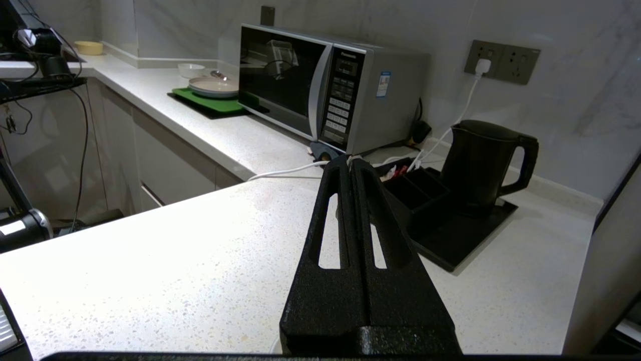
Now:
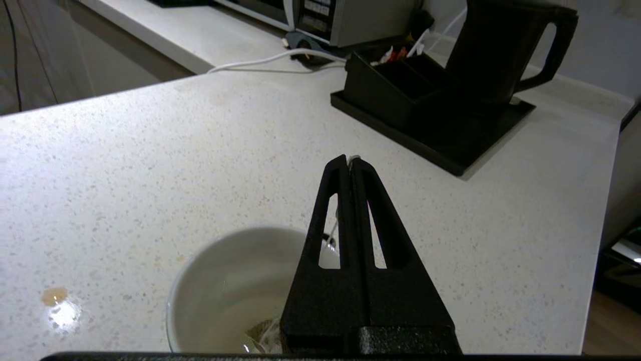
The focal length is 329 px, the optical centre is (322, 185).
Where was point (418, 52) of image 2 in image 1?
[417, 166]
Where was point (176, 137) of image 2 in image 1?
[232, 238]
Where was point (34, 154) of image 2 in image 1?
[136, 253]
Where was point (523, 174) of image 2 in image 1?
[505, 269]
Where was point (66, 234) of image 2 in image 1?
[165, 317]
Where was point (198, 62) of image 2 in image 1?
[242, 169]
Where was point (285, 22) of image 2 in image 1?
[310, 134]
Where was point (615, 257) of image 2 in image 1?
[632, 343]
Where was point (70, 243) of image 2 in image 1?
[169, 325]
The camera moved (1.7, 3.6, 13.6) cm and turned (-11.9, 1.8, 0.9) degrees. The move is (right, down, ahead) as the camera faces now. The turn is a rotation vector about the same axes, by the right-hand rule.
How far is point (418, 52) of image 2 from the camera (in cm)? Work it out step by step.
Same point in image 1: (417, 166)
Lens distortion: small
Corrected for the turn = (417, 166) rotated by (11.9, -1.8, -0.9) degrees = (408, 95)
Shift in y = 95 − 52 = 43 px
Pixels from centre = 95 − 185 = -90 px
Depth = (focal length × move down − pixels from centre × move ahead) / shift = (329 × 3.6 − (-90) × 13.6) / 43 = (1184.4 − (-1224)) / 43 = 2408.4 / 43 = 56.0 cm
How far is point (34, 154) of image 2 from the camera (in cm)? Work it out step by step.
Same point in image 1: (136, 253)
Lens distortion: small
Corrected for the turn = (136, 253) rotated by (11.9, -1.8, -0.9) degrees = (127, 187)
Shift in x = 127 − 34 = 93 px
Pixels from centre = 127 − 322 = -195 px
Depth = (focal length × move right − pixels from centre × move ahead) / shift = (329 × 1.7 − (-195) × 13.6) / 93 = (559.3 − (-2652)) / 93 = 3211.3 / 93 = 34.5 cm
